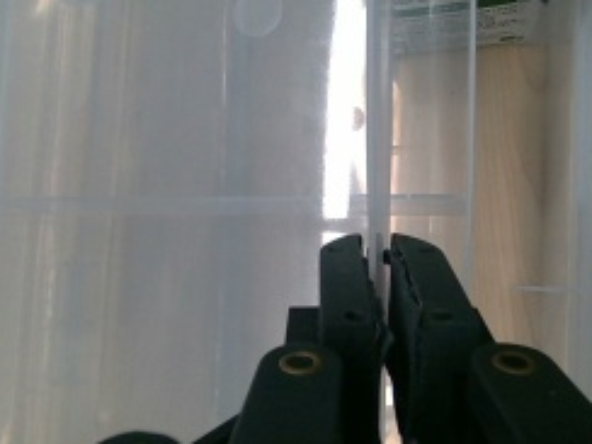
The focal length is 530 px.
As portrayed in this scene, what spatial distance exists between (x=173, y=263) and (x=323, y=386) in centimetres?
15.7

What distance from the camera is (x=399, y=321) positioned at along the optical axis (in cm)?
9.4

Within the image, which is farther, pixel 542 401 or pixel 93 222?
pixel 93 222

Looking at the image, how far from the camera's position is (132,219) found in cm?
22.2

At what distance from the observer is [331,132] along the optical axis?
0.193 metres

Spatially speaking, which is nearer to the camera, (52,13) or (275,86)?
(275,86)

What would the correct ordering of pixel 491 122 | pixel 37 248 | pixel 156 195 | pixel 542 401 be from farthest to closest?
pixel 491 122
pixel 37 248
pixel 156 195
pixel 542 401

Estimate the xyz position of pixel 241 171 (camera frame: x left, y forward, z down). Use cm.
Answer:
(2.1, 20.6, -1.9)

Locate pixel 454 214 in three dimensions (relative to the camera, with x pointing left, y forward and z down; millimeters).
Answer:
(-80, 262, -4)

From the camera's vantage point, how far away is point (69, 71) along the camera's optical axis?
24.1cm

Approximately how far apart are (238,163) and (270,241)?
33 millimetres

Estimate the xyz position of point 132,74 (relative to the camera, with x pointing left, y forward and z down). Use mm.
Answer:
(68, 228, -62)

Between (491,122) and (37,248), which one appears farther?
(491,122)

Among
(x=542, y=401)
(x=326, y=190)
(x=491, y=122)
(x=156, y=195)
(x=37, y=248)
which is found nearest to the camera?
(x=542, y=401)

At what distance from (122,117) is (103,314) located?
0.274 ft

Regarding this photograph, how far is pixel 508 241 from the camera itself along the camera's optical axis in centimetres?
25.2

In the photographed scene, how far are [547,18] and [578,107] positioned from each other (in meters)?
0.095

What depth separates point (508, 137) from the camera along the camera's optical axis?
0.257 m

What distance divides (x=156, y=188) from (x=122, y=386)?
85mm

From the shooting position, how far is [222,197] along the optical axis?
0.208 m

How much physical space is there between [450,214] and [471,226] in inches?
0.49

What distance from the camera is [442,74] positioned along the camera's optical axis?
27.1cm

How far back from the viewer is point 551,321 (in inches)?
9.48
